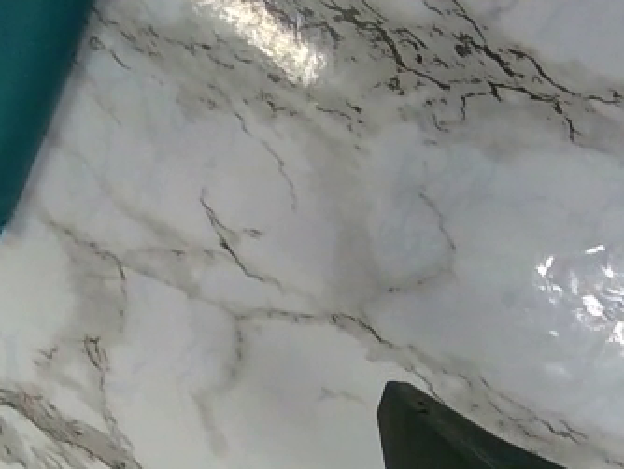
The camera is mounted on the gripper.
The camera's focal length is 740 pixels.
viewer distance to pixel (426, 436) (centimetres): 11.9
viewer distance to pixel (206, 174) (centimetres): 20.3
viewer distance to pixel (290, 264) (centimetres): 20.5
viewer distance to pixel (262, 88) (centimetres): 18.9
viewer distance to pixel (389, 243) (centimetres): 19.4
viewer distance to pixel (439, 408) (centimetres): 12.9
